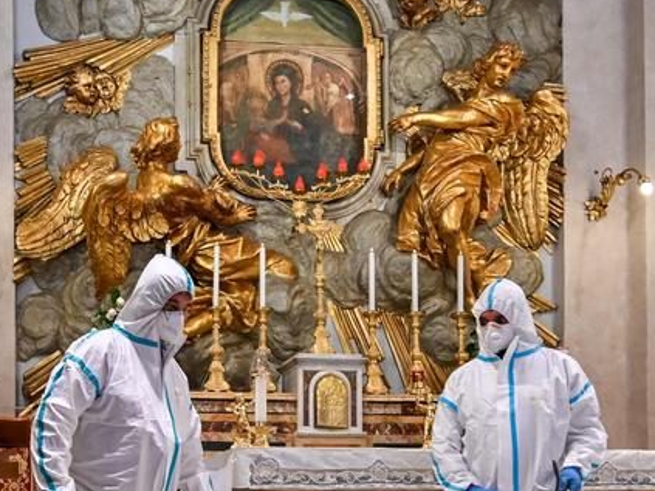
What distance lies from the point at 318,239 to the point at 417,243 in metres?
0.78

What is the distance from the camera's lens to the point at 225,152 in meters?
11.3

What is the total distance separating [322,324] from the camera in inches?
397

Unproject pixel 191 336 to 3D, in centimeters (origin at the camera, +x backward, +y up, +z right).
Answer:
(-1064, -66, -98)

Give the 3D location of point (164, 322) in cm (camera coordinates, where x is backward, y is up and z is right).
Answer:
(-593, -31, -65)

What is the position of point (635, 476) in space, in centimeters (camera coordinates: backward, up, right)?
(-803, -126, 168)

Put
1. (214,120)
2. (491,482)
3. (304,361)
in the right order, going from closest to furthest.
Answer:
(491,482)
(304,361)
(214,120)

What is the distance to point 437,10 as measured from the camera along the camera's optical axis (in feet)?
38.5

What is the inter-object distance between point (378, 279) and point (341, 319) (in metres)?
0.43

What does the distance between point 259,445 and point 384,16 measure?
182 inches

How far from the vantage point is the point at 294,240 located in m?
11.3

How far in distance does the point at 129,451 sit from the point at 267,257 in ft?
17.7

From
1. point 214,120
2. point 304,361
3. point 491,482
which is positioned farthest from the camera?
point 214,120

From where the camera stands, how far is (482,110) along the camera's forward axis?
11339 millimetres

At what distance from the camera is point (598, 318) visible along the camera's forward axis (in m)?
11.5

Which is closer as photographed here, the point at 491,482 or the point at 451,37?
the point at 491,482

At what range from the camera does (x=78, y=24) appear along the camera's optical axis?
11196 millimetres

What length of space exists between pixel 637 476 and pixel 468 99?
4.27 meters

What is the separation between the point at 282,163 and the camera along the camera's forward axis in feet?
37.2

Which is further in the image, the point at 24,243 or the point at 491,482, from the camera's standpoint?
the point at 24,243

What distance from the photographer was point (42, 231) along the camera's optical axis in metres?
10.7

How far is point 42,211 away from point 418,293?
2.89 metres
